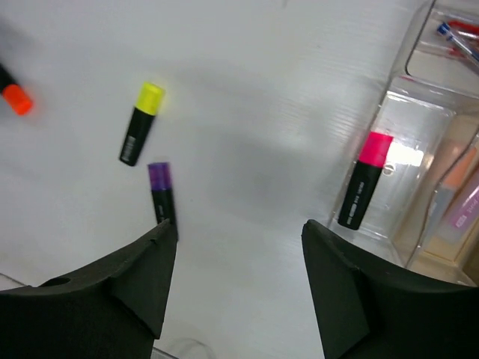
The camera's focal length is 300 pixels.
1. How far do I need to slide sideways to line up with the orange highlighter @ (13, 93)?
About 30.2 cm to the left, I think.
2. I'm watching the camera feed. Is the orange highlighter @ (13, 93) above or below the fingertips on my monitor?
In the photo, the orange highlighter @ (13, 93) is above the fingertips.
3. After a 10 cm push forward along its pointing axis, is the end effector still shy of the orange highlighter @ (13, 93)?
Yes
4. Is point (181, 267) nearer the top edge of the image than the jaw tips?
No.
